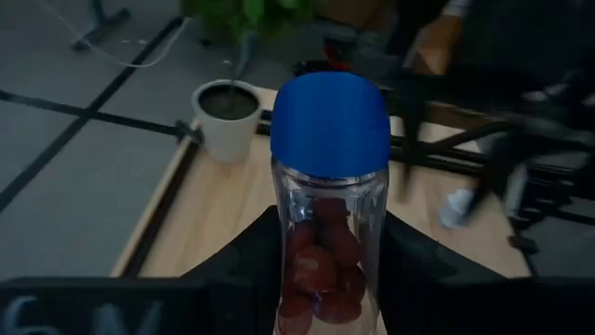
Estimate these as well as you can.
**Question:** Estimate the camera's range to the point at 145,55.
**Answer:** 2.38 m.

**Question:** How far back from the point at 219,214 is the point at 139,204 along the optical axis?
**Answer:** 0.92 m.

**Question:** Is the gap between the camera and the point at 147,244 smaller than 0.37 m? True or false?
**Answer:** False.

**Question:** Estimate the distance from the camera to the point at 137,178.
**Answer:** 1.60 m.

**Question:** Depth comparison between the point at 218,168 and the point at 70,136: which is farther?
**Answer:** The point at 70,136.

**Question:** Estimate the real-world distance between the point at 139,204 and the point at 145,55.
**Answer:** 1.46 m.

**Question:** How far do you reckon the point at 137,178 is from the point at 218,168?
**Answer:** 1.18 m.

**Question:** Quick check: how far is the point at 147,244 from the point at 219,214?
**Answer:** 0.13 m.

